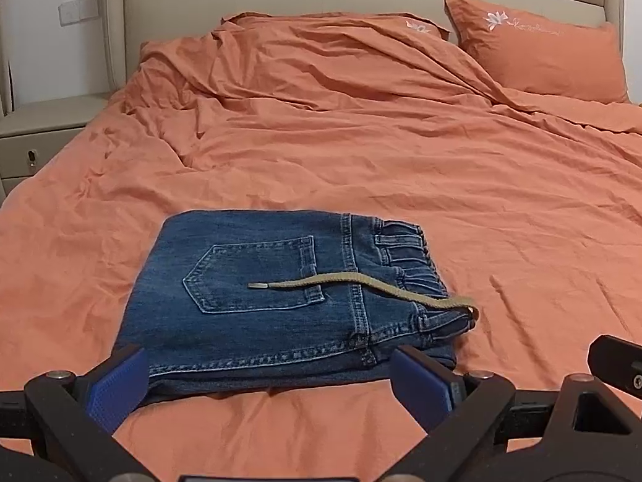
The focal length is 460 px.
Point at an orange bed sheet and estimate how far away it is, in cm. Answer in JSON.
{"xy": [567, 214], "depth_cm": 62.3}
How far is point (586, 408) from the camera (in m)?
0.08
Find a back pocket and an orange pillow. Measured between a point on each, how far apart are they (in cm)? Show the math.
Back pocket: pixel (220, 278), depth ≈ 48.4 cm
Orange pillow: pixel (529, 52), depth ≈ 116.8 cm
Gap across the image ≈ 108.1 cm
Depth gap = 116.8 − 48.4 = 68.4 cm
Total distance = √(gap across the image² + depth gap²) = √(108.1² + 68.4²) = 127.9 cm
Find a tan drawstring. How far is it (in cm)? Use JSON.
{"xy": [360, 278], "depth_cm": 43.3}
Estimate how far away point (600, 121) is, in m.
1.03
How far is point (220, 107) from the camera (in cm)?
108.2
